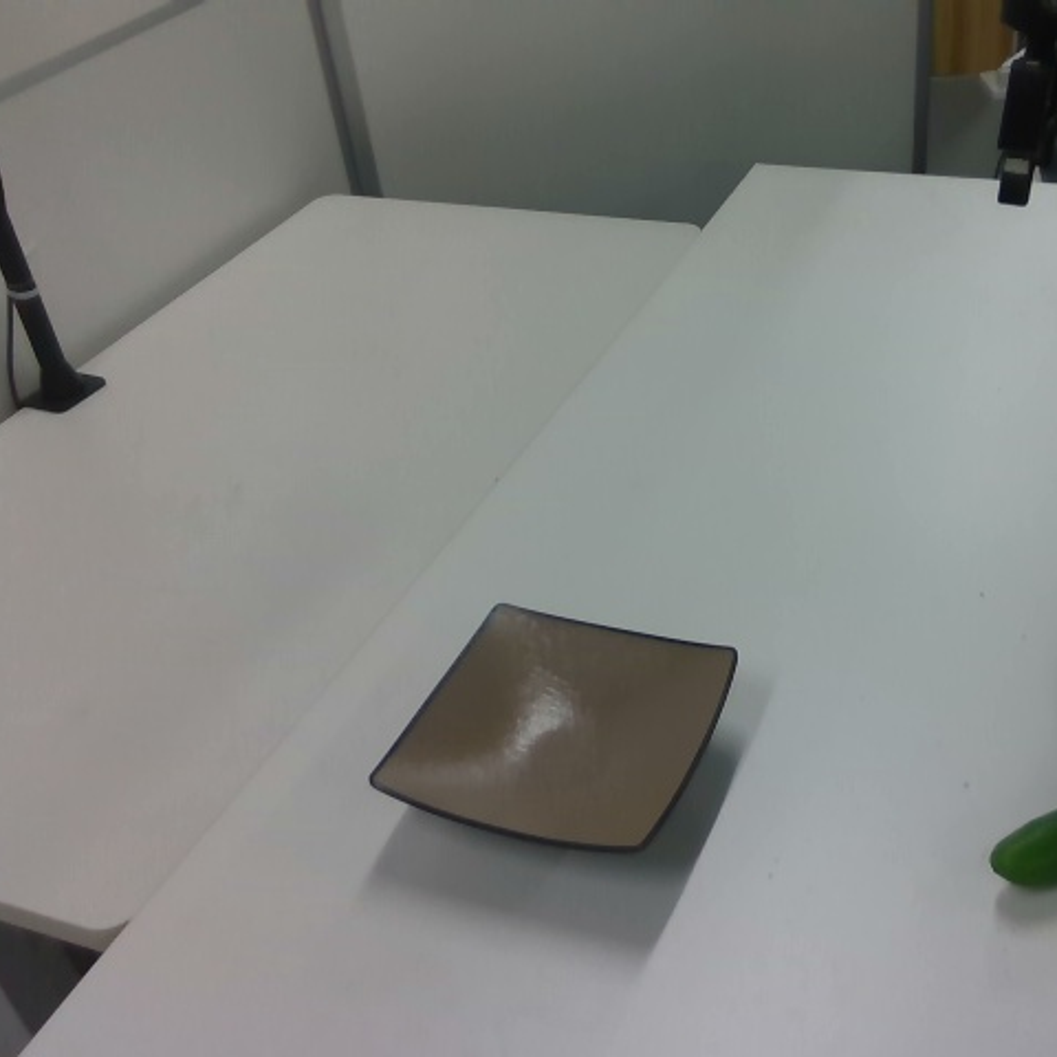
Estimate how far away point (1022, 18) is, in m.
0.925
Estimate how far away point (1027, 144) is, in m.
0.929
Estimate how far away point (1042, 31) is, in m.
0.921
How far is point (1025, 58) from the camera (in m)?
0.934
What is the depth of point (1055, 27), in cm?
91.8
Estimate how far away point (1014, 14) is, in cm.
92.9
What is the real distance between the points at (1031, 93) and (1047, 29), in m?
0.047
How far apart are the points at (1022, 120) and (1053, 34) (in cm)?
6.1
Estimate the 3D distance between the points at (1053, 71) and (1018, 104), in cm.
4.6
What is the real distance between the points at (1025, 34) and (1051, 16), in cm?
2.1
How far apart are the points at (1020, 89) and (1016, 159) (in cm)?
5.4
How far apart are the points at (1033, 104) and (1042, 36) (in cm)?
5.0
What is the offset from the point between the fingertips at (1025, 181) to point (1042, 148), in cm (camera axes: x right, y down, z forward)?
2.0, -3.2, 2.5
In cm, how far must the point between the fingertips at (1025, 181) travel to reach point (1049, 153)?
4.6
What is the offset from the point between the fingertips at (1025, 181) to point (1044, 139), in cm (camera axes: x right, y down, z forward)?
2.1, -3.8, 2.1
